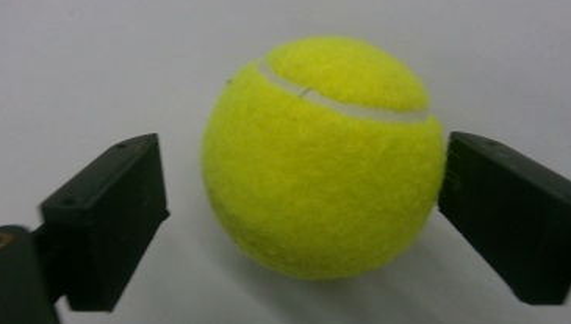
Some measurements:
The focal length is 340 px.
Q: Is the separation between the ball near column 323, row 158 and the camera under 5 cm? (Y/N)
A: N.
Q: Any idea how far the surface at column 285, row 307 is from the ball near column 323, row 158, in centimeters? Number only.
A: 6.3
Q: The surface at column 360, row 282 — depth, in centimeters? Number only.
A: 11.8
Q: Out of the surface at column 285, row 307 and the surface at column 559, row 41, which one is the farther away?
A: surface at column 559, row 41
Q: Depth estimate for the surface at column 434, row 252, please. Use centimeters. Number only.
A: 12.0
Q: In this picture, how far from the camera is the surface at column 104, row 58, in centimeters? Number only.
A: 17.1
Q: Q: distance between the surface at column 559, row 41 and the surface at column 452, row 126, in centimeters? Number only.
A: 6.9
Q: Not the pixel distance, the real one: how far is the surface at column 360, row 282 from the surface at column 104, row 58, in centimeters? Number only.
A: 16.1
